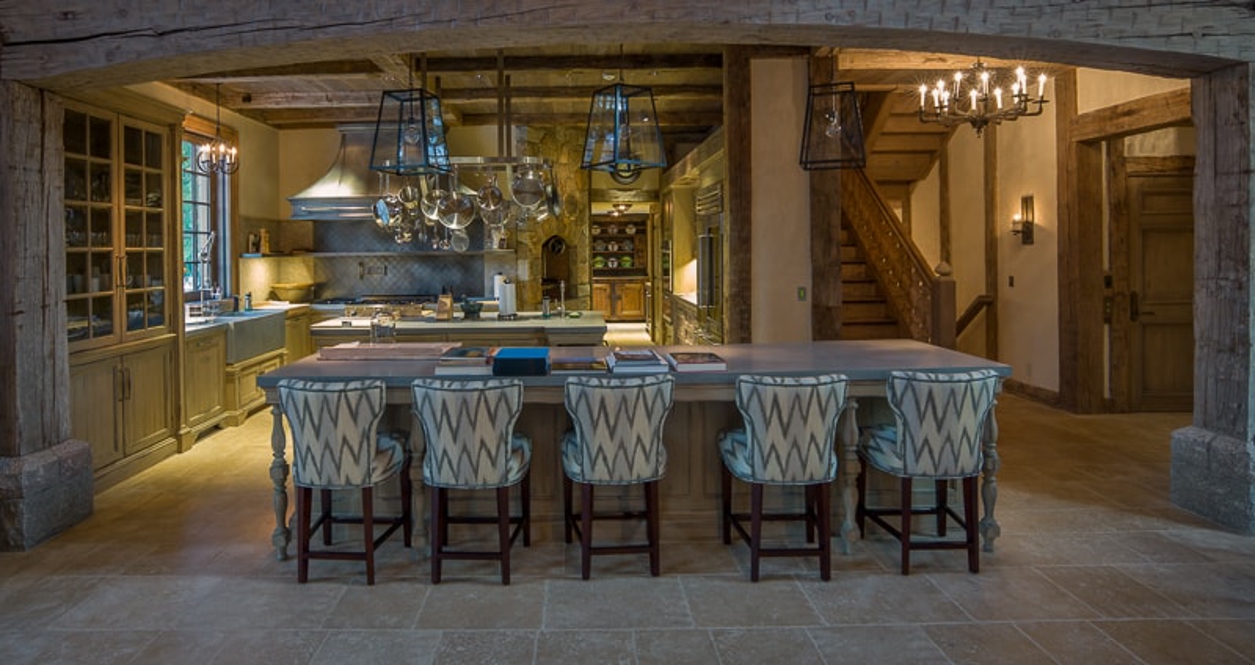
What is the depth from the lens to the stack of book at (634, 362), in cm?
392.4
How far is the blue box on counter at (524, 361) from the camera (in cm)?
383.2
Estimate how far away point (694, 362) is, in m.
3.928
